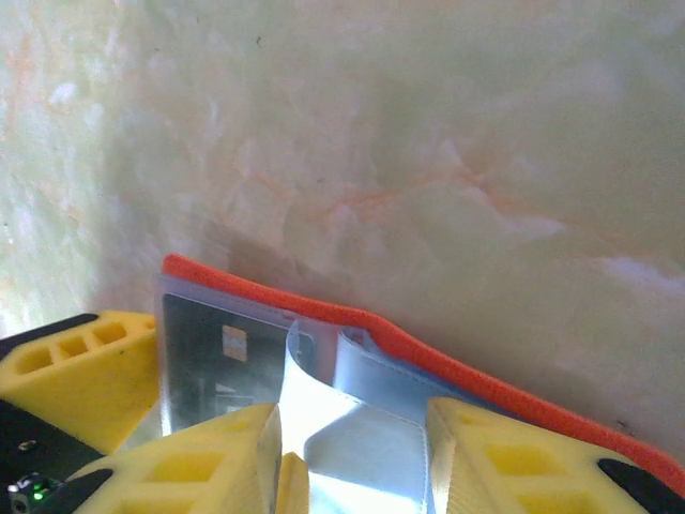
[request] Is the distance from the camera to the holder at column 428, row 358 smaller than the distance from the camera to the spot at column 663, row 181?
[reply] no
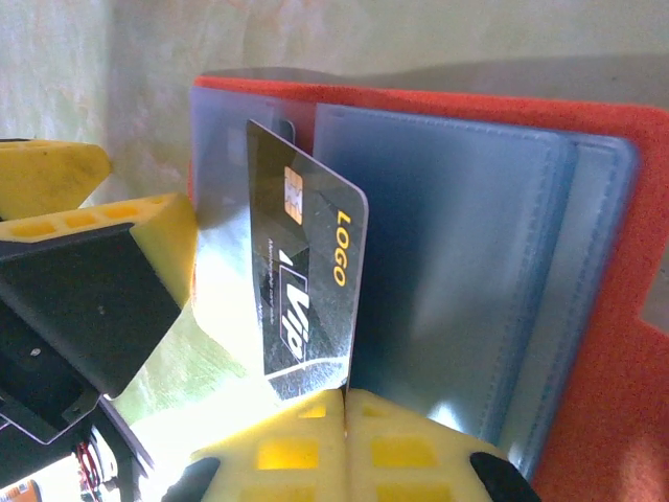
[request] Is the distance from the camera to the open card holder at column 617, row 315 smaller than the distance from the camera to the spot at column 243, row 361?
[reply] yes
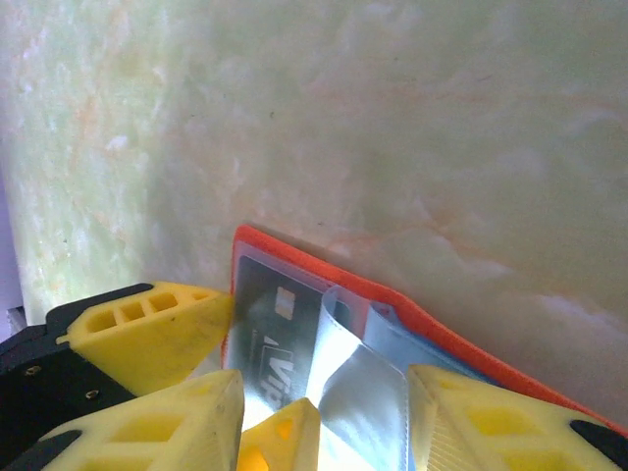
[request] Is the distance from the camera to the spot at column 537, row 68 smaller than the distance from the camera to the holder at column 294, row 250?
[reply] yes
